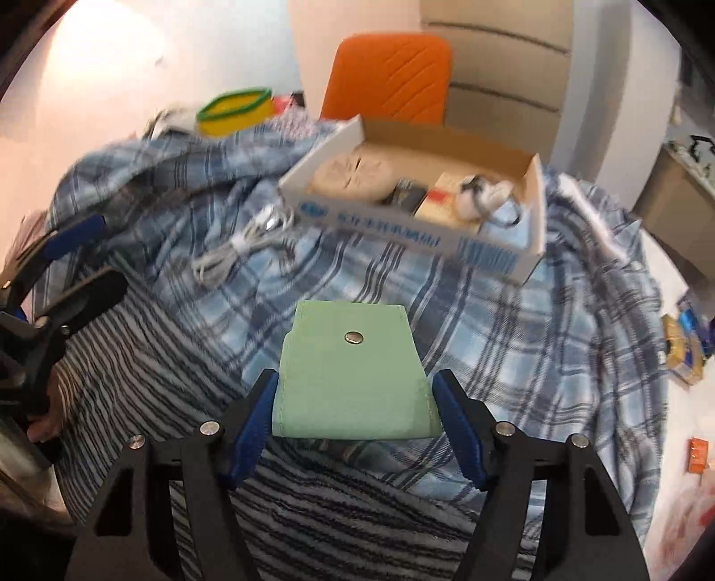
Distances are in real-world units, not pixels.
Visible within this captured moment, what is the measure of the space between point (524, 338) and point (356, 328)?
0.124 meters

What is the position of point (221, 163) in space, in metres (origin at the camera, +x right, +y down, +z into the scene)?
(-0.174, -0.177, 0.289)

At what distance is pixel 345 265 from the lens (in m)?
0.218

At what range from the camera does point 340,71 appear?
52.9 centimetres

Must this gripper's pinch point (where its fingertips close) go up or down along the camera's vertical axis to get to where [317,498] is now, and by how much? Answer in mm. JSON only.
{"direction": "down", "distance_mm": 58}

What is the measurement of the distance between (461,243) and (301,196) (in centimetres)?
14.6

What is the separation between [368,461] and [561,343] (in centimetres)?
16.3

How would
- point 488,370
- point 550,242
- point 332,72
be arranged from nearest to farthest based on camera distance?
point 488,370, point 550,242, point 332,72

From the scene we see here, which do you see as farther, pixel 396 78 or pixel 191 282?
pixel 396 78

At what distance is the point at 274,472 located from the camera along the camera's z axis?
11.9 cm

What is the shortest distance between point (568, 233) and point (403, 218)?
0.601ft

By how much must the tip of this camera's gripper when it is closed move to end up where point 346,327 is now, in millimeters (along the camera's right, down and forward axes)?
(-6, -23, 14)

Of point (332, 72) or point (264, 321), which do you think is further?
point (332, 72)

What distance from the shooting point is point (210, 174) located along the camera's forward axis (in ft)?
0.906

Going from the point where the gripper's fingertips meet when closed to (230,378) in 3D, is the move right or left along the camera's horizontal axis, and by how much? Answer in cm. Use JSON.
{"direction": "left", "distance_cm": 7.9}

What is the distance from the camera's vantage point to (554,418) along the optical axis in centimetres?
13.5

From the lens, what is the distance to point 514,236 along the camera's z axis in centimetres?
19.6

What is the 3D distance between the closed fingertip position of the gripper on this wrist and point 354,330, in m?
0.025

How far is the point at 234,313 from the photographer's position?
20.7 centimetres

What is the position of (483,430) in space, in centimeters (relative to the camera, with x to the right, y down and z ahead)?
(3.9, 4.0, 7.2)

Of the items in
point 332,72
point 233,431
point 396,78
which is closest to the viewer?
point 233,431

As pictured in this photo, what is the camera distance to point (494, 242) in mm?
179

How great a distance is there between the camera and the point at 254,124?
36.3cm

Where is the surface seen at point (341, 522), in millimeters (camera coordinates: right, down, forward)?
(-7, 99, 93)

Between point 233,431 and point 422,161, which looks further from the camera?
point 422,161

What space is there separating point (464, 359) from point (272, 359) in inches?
5.13

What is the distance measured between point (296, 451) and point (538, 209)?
0.870 ft
